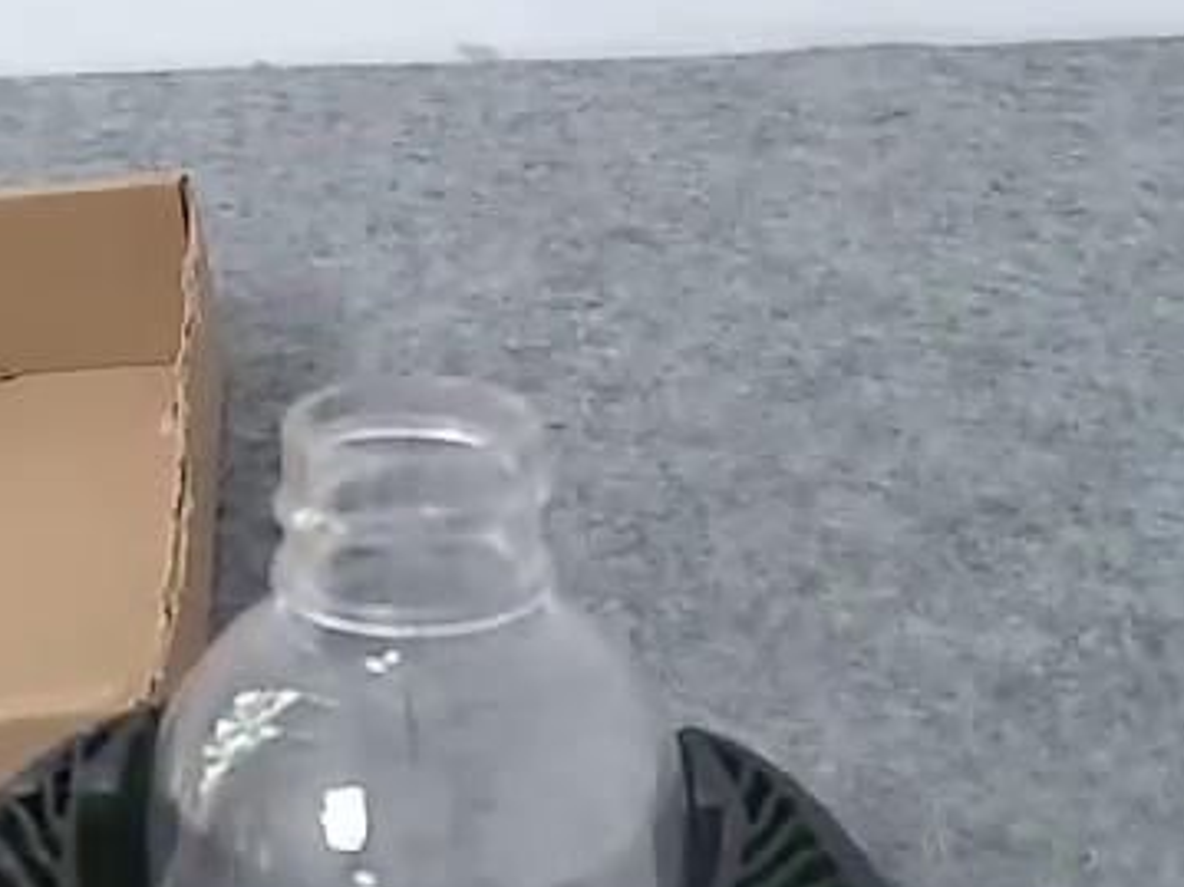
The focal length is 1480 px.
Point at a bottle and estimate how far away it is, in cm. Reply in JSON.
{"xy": [417, 816], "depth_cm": 11.4}
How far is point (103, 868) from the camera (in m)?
0.112
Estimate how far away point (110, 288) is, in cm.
36.2
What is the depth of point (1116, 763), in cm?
27.1
